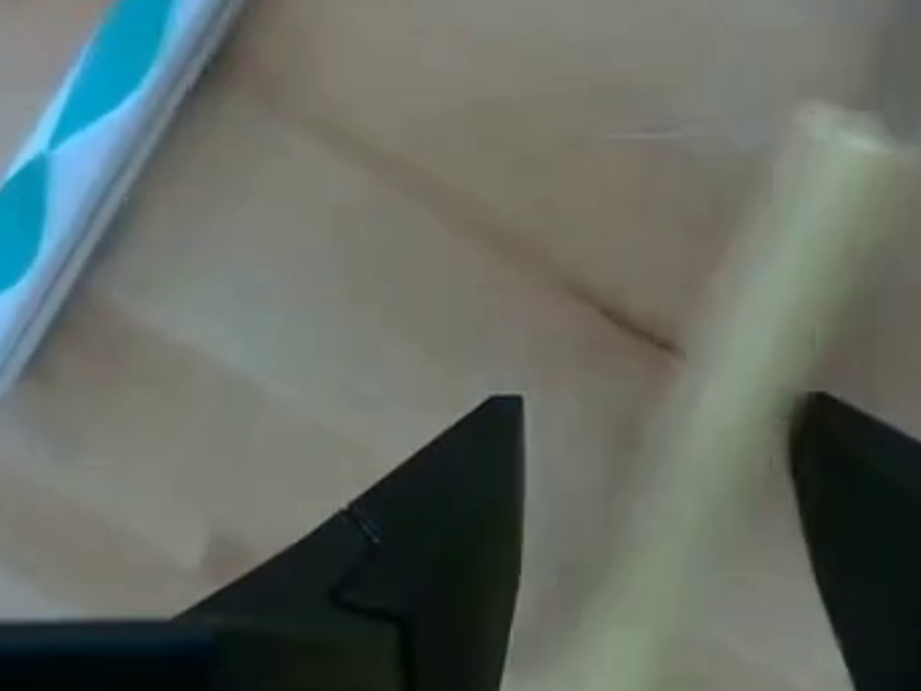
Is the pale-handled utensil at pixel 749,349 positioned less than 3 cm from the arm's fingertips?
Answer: yes
